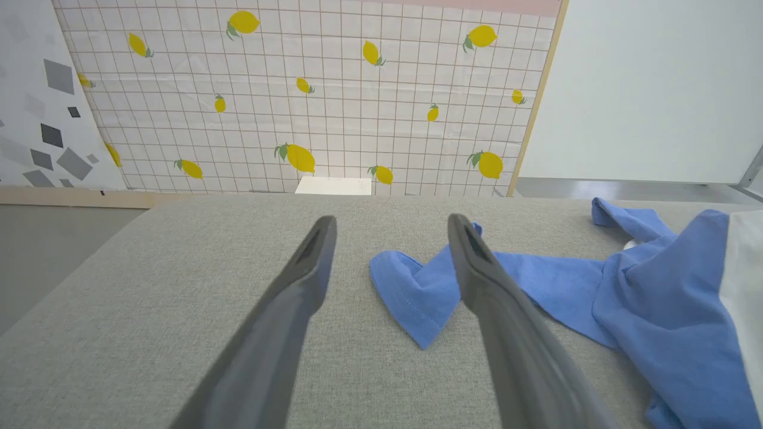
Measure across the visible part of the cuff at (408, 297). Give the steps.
True span ≈ 8.4 cm
Edge pixels: (385, 251), (431, 342)
Span in the image = sqrt((431 - 385)^2 + (342 - 251)^2) = 102 px
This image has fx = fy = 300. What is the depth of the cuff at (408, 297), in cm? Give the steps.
Distance from the camera = focal length * true span / span in the image = 300 * 8.4 / 102 = 24.7 cm
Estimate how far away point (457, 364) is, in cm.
20.1
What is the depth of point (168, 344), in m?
0.212
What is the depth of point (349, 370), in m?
0.197
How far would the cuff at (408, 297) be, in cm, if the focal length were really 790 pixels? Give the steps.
Distance from the camera = focal length * true span / span in the image = 790 * 8.4 / 102 = 65.1 cm
